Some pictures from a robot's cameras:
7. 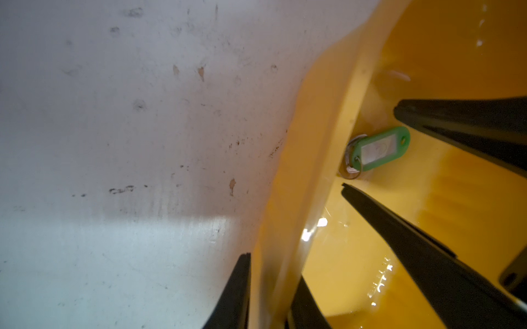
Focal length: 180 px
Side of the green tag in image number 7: right.
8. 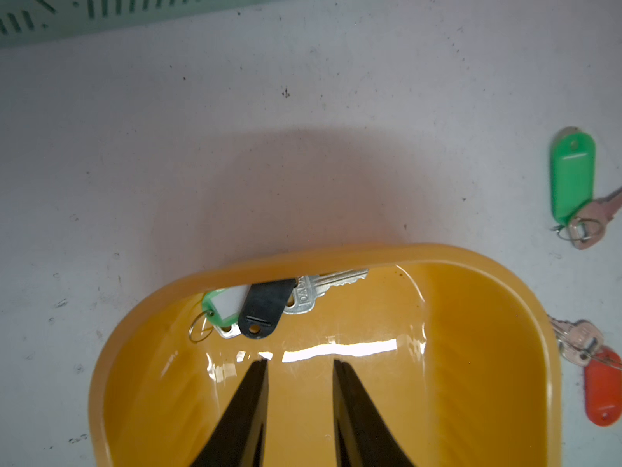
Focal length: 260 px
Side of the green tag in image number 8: right.
